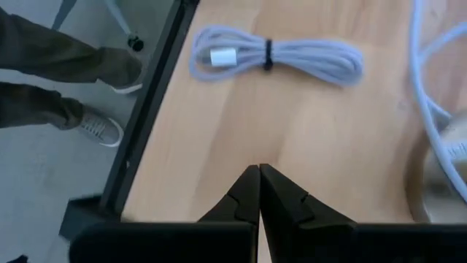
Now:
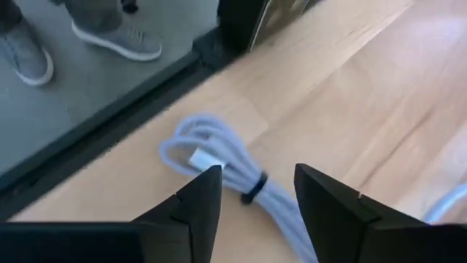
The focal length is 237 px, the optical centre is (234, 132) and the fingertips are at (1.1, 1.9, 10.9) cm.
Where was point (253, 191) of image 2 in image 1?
[267, 56]
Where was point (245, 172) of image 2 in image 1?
[253, 45]
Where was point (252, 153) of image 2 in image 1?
[257, 35]
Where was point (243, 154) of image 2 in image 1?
[246, 36]
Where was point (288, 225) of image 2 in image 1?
[315, 60]
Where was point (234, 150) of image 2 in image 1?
[238, 36]
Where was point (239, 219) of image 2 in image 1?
[274, 85]
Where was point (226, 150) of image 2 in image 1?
[232, 39]
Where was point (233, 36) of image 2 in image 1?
out of view
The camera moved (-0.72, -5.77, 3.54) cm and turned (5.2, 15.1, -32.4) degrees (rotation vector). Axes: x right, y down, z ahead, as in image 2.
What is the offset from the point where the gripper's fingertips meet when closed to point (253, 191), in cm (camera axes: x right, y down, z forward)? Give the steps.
In image 1: (267, 56)
Lens distortion: small
Without the rotation = (267, 56) rotated by (-5.2, -15.1, 32.4) degrees = (236, 91)
Disparity in y = 91 - 191 = -100 px
Pixels from centre = 91 - 132 = -41 px
Depth = (focal length * move down - pixels from centre * move ahead) / disparity = (237 * (-5.77) - (-41) * 3.54) / (-100) = (-1367.49 - (-145.14)) / (-100) = -1222.35 / (-100) = 12.2 cm
Right of the camera = (x - centre x) * depth / focal length = (253 - 234) * 12.2 / 237 = 1.0 cm
Down from the camera = (y - centre y) * depth / focal length = (191 - 132) * 12.2 / 237 = 3.0 cm
From the fingertips = (right, down, depth) - fingertips = (1.0, 3.0, 12.2) - (1.1, 1.9, 10.9) = (-0.1, 1.1, 1.3) cm
Between the fingers? maybe
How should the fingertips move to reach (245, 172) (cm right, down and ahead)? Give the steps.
In image 1: (253, 45)
Lens distortion: small
Without the rotation = (253, 45) rotated by (-5.2, -15.1, 32.4) degrees = (230, 74)
Disparity in y = 74 - 172 = -98 px
Pixels from centre = 74 - 132 = -58 px
Depth = (focal length * move down - pixels from centre * move ahead) / disparity = (237 * (-5.77) - (-58) * 3.54) / (-98) = (-1367.49 - (-205.32)) / (-98) = -1162.17 / (-98) = 11.9 cm
Right of the camera = (x - centre x) * depth / focal length = (245 - 234) * 11.9 / 237 = 0.6 cm
Down from the camera = (y - centre y) * depth / focal length = (172 - 132) * 11.9 / 237 = 2.0 cm
From the fingertips = (right, down, depth) - fingertips = (0.6, 2.0, 11.9) - (1.1, 1.9, 10.9) = (-0.5, 0.1, 1.0) cm
Between the fingers? maybe
